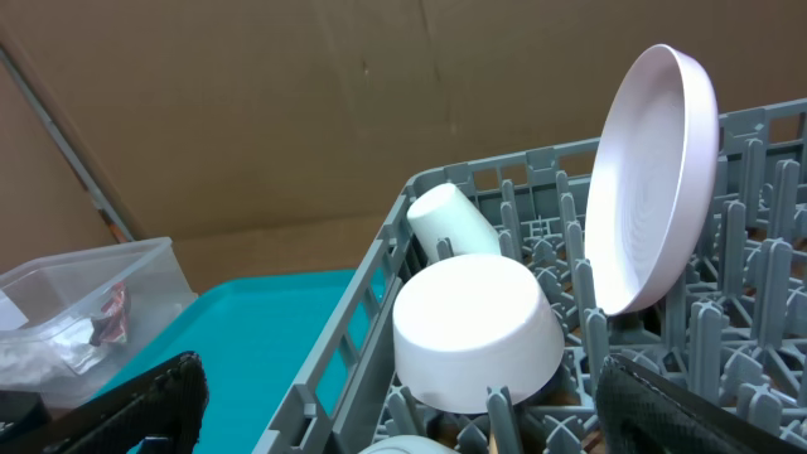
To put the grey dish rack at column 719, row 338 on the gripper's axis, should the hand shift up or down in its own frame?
Down
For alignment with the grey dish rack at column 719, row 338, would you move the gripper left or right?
Right
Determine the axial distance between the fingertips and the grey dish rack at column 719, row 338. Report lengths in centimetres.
9.2 cm
